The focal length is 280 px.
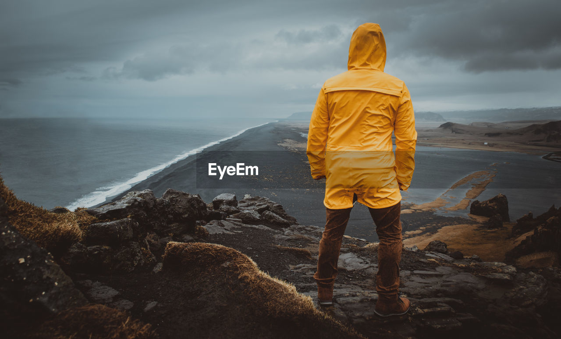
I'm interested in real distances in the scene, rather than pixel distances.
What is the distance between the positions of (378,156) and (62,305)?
2.93m

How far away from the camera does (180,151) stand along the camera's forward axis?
49875 millimetres

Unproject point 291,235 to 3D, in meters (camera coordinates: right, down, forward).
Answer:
(0.31, 1.82, 7.85)

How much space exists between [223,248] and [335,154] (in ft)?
6.46

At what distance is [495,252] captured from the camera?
8945mm

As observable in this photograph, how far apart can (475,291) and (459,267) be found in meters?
1.65

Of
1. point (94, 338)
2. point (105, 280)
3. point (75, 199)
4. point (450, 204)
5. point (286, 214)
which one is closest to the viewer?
point (94, 338)

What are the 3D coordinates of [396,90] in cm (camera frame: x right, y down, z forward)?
(111, -76, 270)

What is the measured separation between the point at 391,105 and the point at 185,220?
486 cm

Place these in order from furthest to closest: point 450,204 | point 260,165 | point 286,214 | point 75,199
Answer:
point 260,165
point 75,199
point 450,204
point 286,214

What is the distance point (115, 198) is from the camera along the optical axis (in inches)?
845

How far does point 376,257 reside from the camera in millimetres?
5945

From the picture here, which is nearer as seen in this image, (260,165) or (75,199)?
(75,199)

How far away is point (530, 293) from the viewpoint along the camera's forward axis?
11.6 feet

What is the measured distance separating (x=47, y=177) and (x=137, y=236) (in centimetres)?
3645

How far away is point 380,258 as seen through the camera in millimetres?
2850

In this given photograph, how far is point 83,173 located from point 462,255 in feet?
126

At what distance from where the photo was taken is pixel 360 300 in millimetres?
3289

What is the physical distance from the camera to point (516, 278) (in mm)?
3977

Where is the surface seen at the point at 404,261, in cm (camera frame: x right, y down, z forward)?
(245, 181, 559)

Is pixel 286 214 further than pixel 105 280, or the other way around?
pixel 286 214

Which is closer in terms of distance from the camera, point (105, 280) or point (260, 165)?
point (105, 280)

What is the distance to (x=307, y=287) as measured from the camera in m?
3.79
